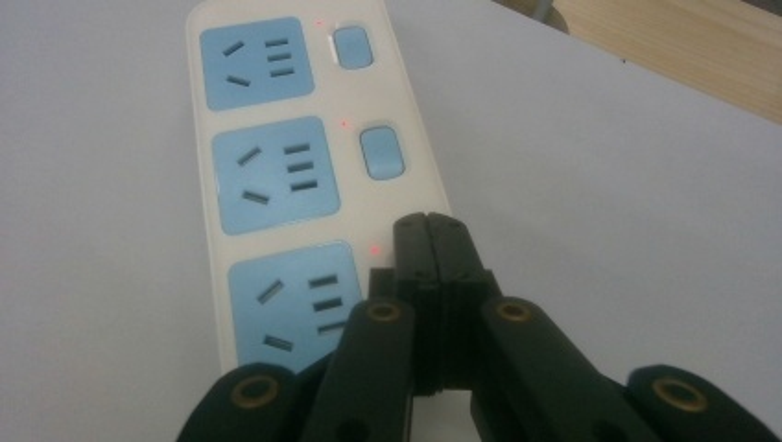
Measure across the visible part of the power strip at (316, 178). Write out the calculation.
Physical size ≈ 7.0 cm
Edge pixels: (203, 191), (436, 165)
Size in the image = √((436 − 203)² + (191 − 165)²) = 234 px
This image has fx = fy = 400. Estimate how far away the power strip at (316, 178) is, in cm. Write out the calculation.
Depth = focal length × physical size / size in the image = 400 × 7.0 / 234 = 12.0 cm
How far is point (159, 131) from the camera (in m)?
0.156
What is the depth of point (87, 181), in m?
0.148
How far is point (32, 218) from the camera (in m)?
0.142
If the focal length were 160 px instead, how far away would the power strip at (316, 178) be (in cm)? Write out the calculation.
Depth = focal length × physical size / size in the image = 160 × 7.0 / 234 = 4.8 cm
